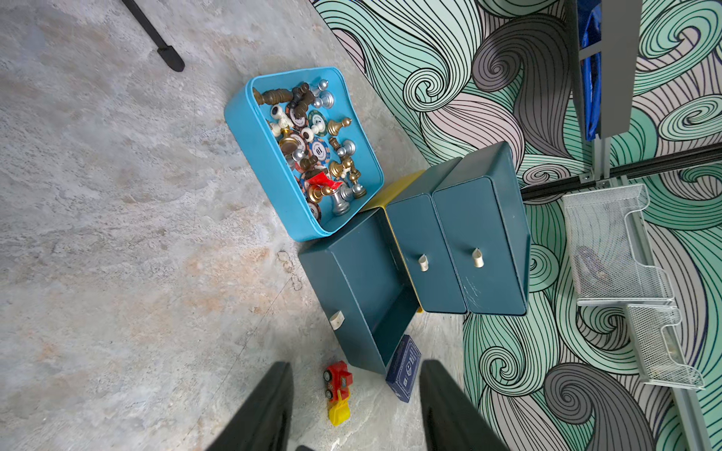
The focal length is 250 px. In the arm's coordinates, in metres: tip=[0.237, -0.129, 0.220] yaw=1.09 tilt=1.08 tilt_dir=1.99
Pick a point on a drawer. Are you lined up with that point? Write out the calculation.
Drawer: at (352, 264)
Where the gripper would land if it went straight down: (177, 336)
Error right in the picture: about 0.228 m
Error up in the picture: about 0.088 m
Picture right, in the arm's axes = (cos(yaw), sin(yaw)) = (cos(1.09), sin(1.09)) = (0.462, 0.887)
Picture up, in the arm's axes = (-sin(yaw), cos(yaw)) = (-0.887, 0.462)
Move = error right * picture right + error up * picture up = 0.228 * (0.462, 0.887) + 0.088 * (-0.887, 0.462) = (0.027, 0.243) m
Target = tip + move = (0.237, -0.129) + (0.027, 0.243) = (0.264, 0.114) m
Length of the move = sqrt(0.027^2 + 0.243^2) = 0.244 m
Lined up (within 0.02 m)? 0.244 >= 0.02, so no
